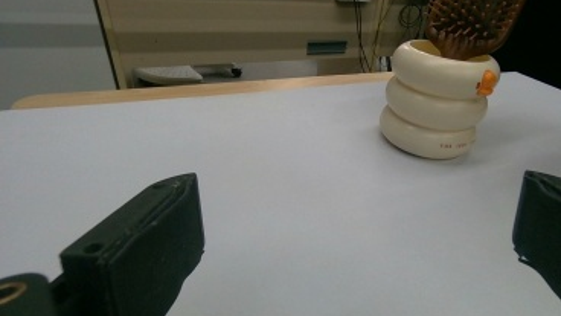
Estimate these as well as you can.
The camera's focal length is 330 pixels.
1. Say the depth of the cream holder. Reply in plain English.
The camera's distance to the cream holder comes out to 0.292 m.
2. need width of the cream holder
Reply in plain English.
The width across the cream holder works out to 0.095 m.
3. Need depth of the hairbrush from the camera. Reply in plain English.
The photo places the hairbrush at a depth of 0.303 m.
